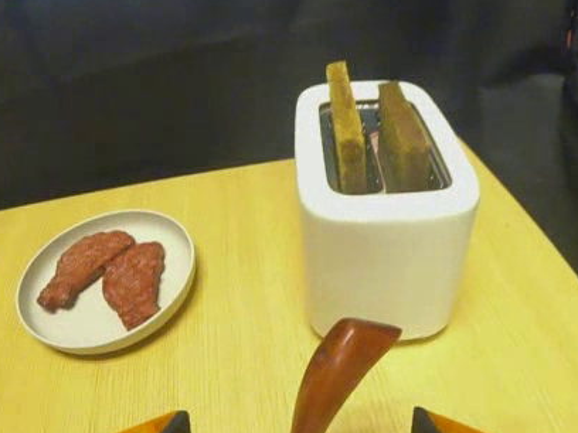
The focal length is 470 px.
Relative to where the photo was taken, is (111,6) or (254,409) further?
(111,6)

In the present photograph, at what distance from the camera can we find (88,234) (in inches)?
19.94

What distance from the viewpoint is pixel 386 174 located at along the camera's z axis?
1.017ft

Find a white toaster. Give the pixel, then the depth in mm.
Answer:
(384, 229), 271 mm

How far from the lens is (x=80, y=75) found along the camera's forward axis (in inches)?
22.24

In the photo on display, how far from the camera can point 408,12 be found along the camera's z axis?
0.615 m

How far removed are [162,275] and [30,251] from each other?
0.220 m

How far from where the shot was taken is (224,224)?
0.523m

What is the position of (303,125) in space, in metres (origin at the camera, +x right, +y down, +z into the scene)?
(0.012, -0.082, 0.354)

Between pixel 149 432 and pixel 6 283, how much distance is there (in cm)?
46.5

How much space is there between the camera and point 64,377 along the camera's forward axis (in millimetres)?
356

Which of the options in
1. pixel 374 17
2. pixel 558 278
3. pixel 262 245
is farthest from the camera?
pixel 374 17

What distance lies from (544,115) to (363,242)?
618mm

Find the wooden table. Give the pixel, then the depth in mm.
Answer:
(527,378), 296 mm

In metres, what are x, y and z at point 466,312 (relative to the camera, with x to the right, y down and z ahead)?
(0.153, 0.093, 0.363)

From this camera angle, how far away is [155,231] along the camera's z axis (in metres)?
0.500

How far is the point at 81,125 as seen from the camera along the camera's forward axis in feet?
2.000

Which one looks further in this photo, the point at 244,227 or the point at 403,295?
the point at 244,227

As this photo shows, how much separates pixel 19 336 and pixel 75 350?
10.2 cm
